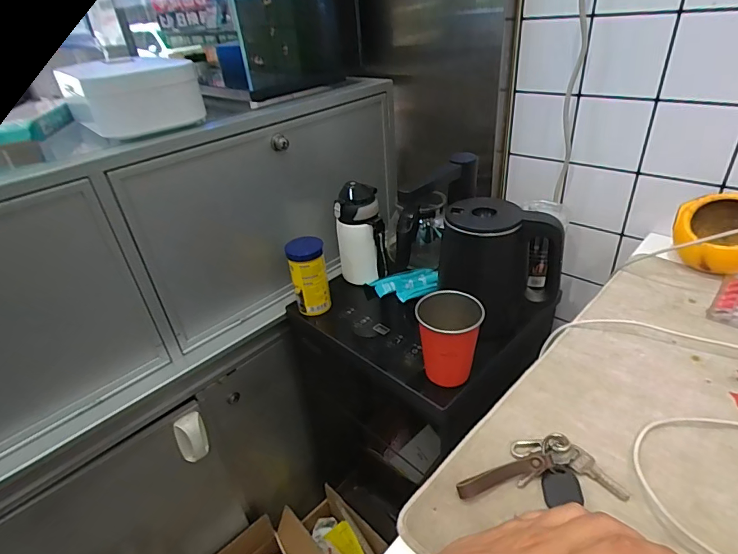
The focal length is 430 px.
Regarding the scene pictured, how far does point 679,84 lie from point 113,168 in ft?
2.319

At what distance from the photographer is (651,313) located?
1.599 ft

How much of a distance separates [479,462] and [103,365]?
0.509m

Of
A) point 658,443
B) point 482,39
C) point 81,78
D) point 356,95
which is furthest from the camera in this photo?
point 356,95

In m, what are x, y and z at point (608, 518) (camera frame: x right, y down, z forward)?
(0.148, 0.149, 0.267)

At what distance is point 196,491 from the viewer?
88.0 cm

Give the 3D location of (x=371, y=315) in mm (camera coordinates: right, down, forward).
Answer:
(5, 69, 772)

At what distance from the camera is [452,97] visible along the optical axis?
0.730 metres

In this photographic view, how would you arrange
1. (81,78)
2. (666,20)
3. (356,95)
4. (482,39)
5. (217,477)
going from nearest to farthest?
(81,78), (666,20), (482,39), (356,95), (217,477)

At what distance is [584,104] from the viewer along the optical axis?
0.630m

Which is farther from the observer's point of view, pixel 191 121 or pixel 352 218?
pixel 352 218

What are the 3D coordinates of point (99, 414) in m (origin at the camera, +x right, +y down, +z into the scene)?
(-0.394, 0.201, 0.633)

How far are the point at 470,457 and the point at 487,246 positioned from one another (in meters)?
0.301

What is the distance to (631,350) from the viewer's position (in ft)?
1.449

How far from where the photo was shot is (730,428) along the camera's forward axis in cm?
35.7

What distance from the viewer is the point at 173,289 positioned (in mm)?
619

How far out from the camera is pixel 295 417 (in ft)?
3.088

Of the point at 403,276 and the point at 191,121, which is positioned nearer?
the point at 191,121

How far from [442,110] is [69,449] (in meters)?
0.773

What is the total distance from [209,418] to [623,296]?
685 mm

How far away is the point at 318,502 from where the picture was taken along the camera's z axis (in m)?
1.077

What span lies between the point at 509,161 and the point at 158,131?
21.69 inches

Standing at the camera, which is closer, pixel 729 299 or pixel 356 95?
pixel 729 299
